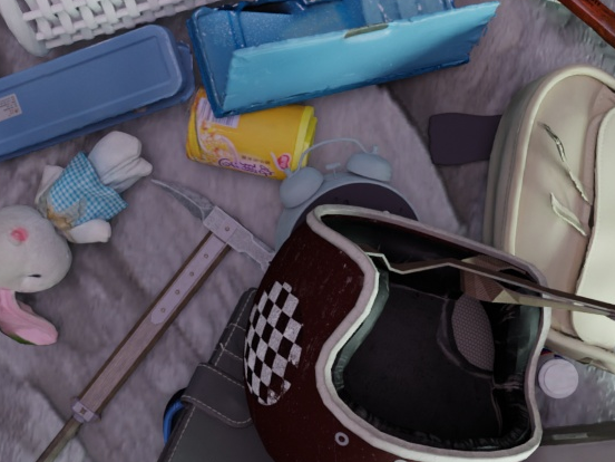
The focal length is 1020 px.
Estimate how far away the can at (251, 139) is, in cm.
87.2
